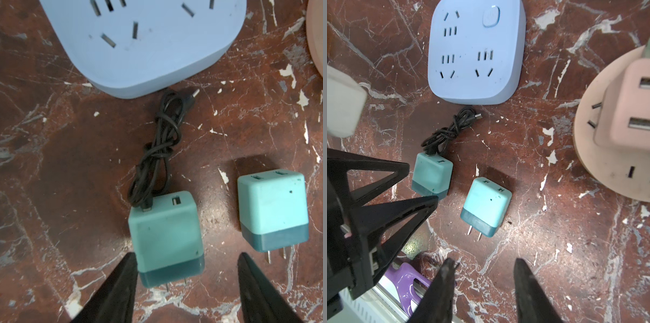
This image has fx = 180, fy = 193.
How far must the end effector move forward until its tips are level with the blue socket block located at (144, 42), in m? Answer: ~0.044 m.
If I want the fingers aimed exactly at the blue socket block located at (144, 42), how do I shift them without going forward, in m? Answer: Left 0.021 m, up 0.097 m.
